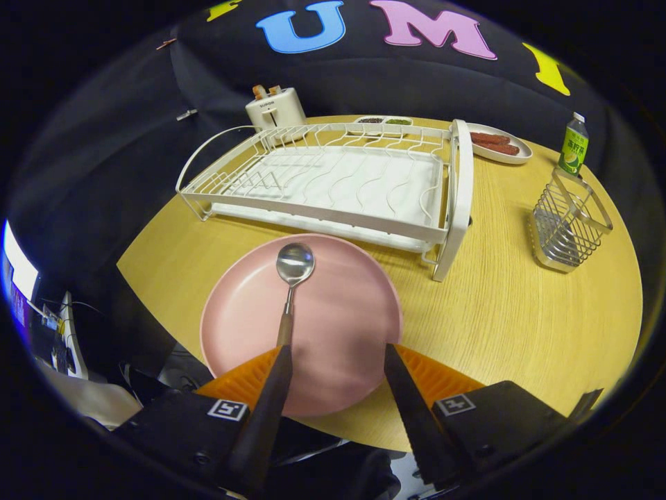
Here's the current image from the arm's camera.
**Question:** Give a pixel on the white toaster, and its distance along the optical axis in inches.
**Answer:** x=275, y=108, 16.3 inches

**Question:** At what distance from the camera does the spoon appear? Answer in a sentence.
**Answer:** The spoon lies at roughly 8.8 inches from the camera.

**Question:** Does the photo show a pink plate? (Y/N)
**Answer:** Y

**Question:** Where in the image can you see the round wooden table?
**Answer:** x=513, y=319

**Question:** Which of the two, the spot at x=435, y=221 or the spot at x=192, y=198, is further from the camera? Answer in a sentence.
**Answer:** Between the spot at x=435, y=221 and the spot at x=192, y=198, the greater distance from the camera belongs to the spot at x=192, y=198.

